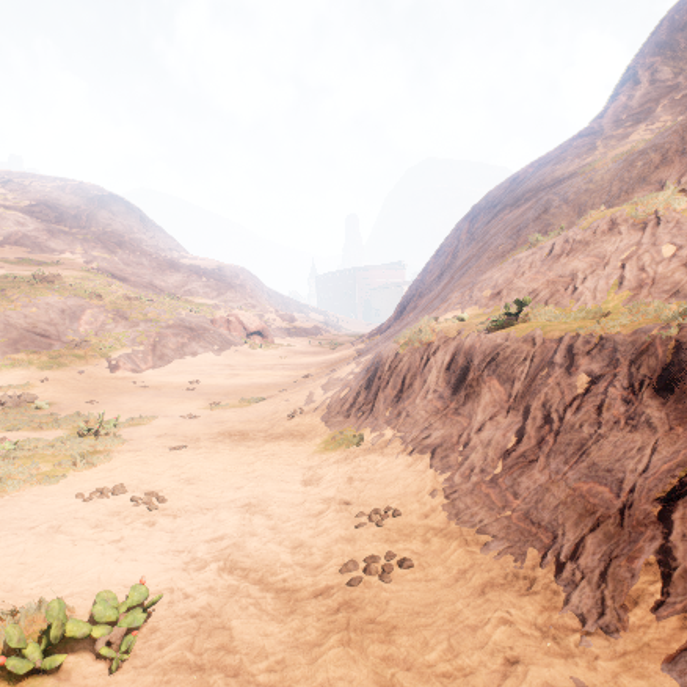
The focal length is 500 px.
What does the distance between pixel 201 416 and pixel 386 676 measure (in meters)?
11.9

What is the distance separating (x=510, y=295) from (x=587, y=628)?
9297mm

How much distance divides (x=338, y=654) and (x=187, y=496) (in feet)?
15.0

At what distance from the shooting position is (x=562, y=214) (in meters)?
17.4

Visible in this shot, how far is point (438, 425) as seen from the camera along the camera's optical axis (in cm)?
864

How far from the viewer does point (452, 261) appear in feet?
106

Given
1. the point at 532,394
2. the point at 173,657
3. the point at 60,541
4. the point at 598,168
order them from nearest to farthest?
the point at 173,657 → the point at 60,541 → the point at 532,394 → the point at 598,168

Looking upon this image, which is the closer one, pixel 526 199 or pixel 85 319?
pixel 526 199

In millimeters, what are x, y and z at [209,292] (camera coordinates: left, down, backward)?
(15597, -5709, -57139)

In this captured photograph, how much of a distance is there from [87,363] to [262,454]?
60.4ft

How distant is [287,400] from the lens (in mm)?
15087

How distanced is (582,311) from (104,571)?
8.29 meters

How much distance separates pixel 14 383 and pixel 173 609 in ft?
64.8

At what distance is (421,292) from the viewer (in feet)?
112

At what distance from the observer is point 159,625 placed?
14.8ft

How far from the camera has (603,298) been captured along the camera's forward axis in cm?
987

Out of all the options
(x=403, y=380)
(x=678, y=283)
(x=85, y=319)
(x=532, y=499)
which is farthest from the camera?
(x=85, y=319)

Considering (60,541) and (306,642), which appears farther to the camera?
(60,541)

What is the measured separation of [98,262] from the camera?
167 ft

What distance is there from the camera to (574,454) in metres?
6.01

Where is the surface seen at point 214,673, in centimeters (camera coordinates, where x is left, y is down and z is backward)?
(105, 267, -383)

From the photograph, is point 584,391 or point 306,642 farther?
point 584,391

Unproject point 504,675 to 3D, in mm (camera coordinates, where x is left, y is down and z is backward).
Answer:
(-1193, 2495, -3717)
